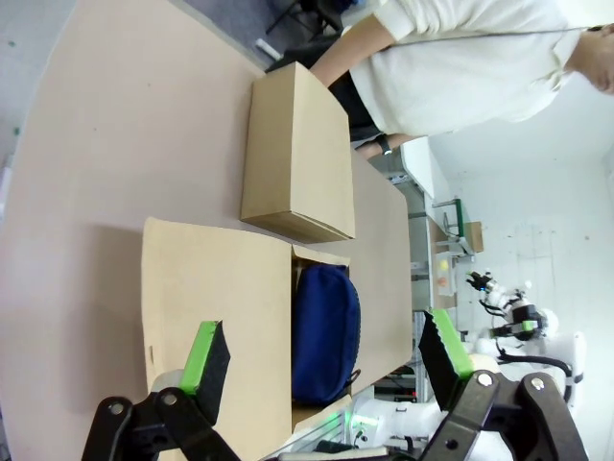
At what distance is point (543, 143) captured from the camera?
2.64 m

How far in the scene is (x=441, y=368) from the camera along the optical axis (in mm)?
108

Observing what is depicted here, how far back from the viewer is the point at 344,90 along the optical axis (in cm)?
81.8

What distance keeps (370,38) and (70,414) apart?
0.80m

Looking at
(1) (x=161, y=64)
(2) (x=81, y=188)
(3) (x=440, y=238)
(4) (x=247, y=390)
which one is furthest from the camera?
(3) (x=440, y=238)

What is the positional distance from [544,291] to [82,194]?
3547 millimetres

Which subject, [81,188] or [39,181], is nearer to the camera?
[39,181]

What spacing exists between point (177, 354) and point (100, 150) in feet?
0.71

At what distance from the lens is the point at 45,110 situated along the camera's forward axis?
0.823 ft

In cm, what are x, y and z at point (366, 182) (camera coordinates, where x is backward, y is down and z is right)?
(-90.8, -13.9, 15.7)

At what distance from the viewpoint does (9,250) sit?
219mm

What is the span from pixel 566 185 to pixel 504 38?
310.5 centimetres

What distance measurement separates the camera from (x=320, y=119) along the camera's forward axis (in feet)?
1.71

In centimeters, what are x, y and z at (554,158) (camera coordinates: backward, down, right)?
(-279.2, -76.1, 246.1)

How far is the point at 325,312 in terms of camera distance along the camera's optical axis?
1.661 feet

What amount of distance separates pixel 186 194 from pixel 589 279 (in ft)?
11.70

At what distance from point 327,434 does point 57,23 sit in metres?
1.75

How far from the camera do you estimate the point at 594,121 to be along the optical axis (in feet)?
7.09

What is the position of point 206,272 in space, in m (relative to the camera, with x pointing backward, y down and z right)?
(-0.314, 0.034, -0.093)

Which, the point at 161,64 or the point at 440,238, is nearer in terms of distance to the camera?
the point at 161,64

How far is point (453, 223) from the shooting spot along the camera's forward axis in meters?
2.37

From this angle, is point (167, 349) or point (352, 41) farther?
point (352, 41)

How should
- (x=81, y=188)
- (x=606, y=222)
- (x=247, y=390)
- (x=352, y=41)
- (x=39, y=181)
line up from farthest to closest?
(x=606, y=222) > (x=352, y=41) > (x=247, y=390) > (x=81, y=188) > (x=39, y=181)
